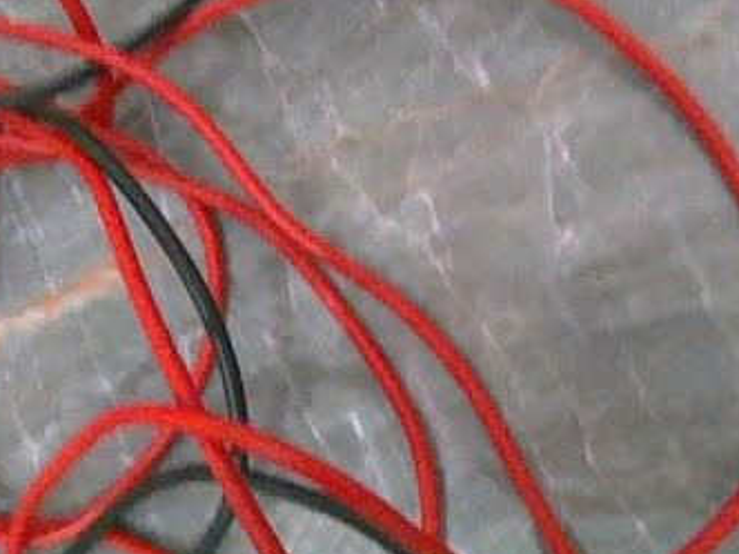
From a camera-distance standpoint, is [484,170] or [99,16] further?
[99,16]

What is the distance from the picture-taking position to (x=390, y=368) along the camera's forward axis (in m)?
0.149

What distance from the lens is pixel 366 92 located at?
0.508ft

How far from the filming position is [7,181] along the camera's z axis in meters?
0.175

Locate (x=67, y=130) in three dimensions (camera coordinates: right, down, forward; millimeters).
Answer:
(-51, -25, 146)

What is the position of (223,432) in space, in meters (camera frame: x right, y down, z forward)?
(-0.019, 0.020, 0.111)

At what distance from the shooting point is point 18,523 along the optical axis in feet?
0.526

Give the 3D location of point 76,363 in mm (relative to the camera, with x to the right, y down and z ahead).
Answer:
(-57, 17, 168)

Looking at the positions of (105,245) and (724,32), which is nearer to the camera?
(724,32)

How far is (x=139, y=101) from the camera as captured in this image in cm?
16.7

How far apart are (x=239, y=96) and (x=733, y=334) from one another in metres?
0.095

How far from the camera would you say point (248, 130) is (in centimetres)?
16.1

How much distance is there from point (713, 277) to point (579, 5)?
0.048 meters

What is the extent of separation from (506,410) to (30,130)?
9.5 centimetres

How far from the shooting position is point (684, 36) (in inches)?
5.54

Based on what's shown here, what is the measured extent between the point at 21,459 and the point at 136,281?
0.067 meters

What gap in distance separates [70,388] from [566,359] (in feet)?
0.311

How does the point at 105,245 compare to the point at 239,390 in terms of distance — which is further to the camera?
the point at 105,245

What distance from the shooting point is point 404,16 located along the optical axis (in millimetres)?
154

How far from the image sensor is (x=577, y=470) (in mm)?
142

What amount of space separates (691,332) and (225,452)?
0.075m
